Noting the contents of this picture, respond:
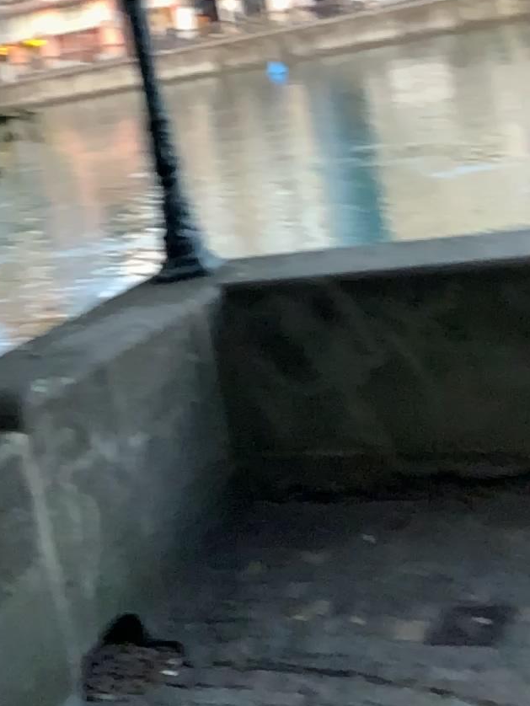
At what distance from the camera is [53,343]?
155 inches

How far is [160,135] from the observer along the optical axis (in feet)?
15.2

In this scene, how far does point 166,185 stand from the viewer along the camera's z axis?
469 centimetres

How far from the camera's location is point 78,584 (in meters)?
3.65

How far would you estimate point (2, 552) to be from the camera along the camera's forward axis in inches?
131

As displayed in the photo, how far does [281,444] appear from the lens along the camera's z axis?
458cm

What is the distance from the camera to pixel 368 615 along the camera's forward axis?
3.69 metres

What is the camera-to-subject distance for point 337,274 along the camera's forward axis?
4.36 m

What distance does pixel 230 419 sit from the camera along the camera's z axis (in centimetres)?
459
